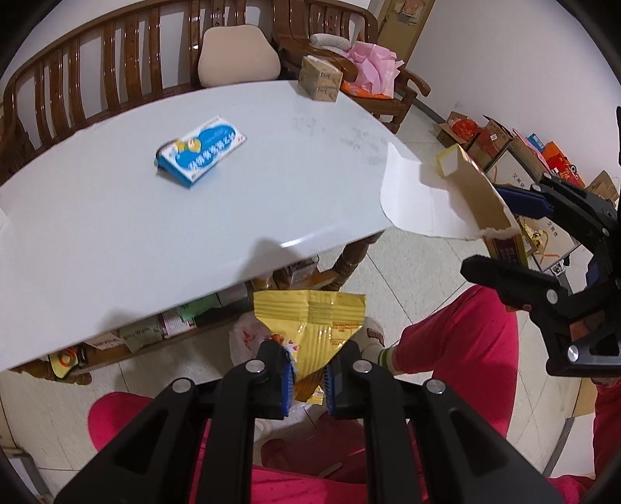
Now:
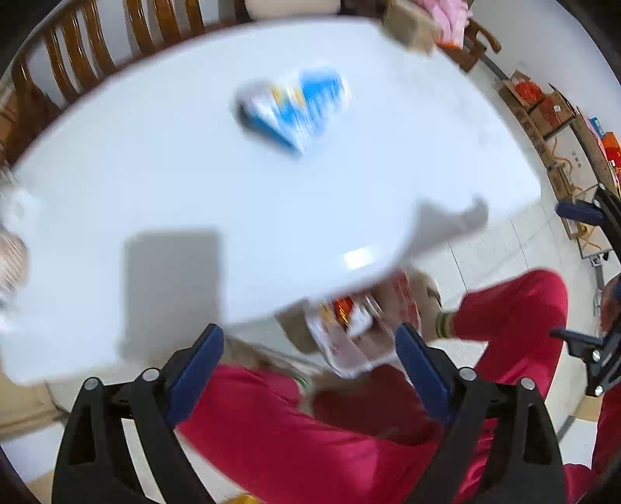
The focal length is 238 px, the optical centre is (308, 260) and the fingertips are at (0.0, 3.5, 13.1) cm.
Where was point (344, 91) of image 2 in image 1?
[237, 137]
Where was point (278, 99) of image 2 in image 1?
[180, 148]
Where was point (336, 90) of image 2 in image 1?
[230, 138]
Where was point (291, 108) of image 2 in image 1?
[189, 154]
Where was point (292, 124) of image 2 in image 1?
[188, 165]
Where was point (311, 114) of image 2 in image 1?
[206, 157]
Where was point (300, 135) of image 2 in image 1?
[195, 173]
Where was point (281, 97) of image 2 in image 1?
[183, 146]
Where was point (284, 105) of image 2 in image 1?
[184, 152]
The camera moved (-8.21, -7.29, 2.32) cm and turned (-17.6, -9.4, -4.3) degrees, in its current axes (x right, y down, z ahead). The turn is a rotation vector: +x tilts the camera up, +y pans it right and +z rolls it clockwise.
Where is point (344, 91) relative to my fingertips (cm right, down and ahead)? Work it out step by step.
Same point in image 1: (237, 137)
Lens distortion: too large to triangulate
Depth ≈ 21.5 cm
Right of the camera ≈ 4.0 cm
Down from the camera ≈ -18.9 cm
Offset = (right, down, depth) − fingertips = (4.0, -18.9, 21.5) − (0.0, 3.5, 13.1) = (4.0, -22.4, 8.4) cm
Would the fingertips close on that exact spot? no
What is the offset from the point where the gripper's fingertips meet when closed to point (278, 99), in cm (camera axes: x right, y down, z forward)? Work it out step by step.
Same point in image 1: (180, 148)
Lens distortion: too large to triangulate
Depth ≈ 19.0 cm
Right of the camera ≈ -2.9 cm
Down from the camera ≈ -15.5 cm
Offset = (right, down, depth) − fingertips = (-2.9, -15.5, 19.0) − (0.0, 3.5, 13.1) = (-2.9, -19.0, 5.9) cm
Would the fingertips close on that exact spot? no
